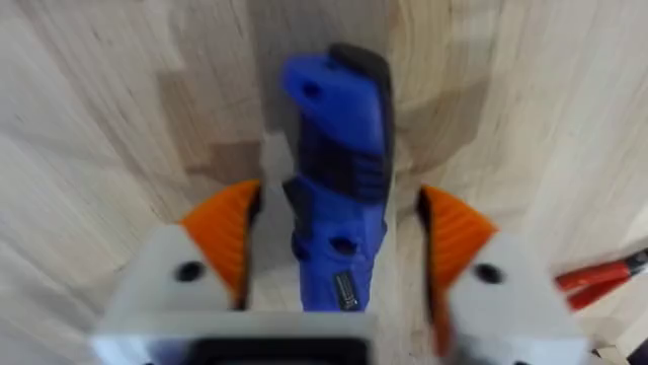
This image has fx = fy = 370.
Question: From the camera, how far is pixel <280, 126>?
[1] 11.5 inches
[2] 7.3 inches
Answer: [2]

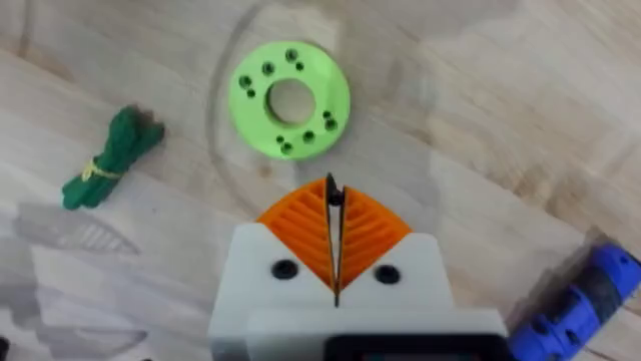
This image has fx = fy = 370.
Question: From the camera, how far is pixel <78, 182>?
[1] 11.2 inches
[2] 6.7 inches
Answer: [1]

